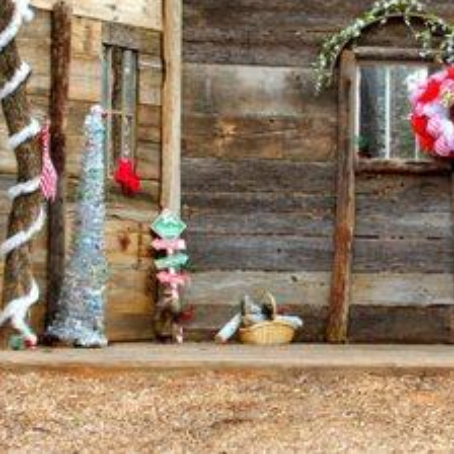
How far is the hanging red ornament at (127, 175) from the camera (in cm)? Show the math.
Edges: (118, 158), (133, 194)
Physical span ≈ 24.7 cm
Span in pixels = √((133 − 118)² + (194 − 158)²) = 39 px
Focal length ≈ 1380 px
Distance from the camera = focal length × physical span ÷ span in pixels = 1380 × 24.7 ÷ 39 = 874.0 cm
